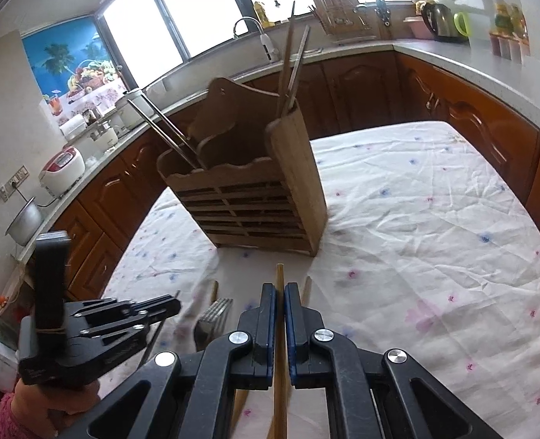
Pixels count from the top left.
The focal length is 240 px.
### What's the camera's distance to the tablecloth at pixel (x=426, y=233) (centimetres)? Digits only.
20.1

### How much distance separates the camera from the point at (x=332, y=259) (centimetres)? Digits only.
22.7

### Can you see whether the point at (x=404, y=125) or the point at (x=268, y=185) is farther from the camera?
point at (x=404, y=125)

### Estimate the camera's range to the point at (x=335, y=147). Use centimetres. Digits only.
38.0

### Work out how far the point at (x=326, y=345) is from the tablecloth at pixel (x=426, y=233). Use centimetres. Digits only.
19.4

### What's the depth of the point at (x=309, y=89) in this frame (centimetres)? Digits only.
102.0

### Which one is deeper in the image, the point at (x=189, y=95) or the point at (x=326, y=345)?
point at (x=189, y=95)

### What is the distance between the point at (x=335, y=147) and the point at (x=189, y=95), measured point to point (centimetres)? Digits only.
174.0

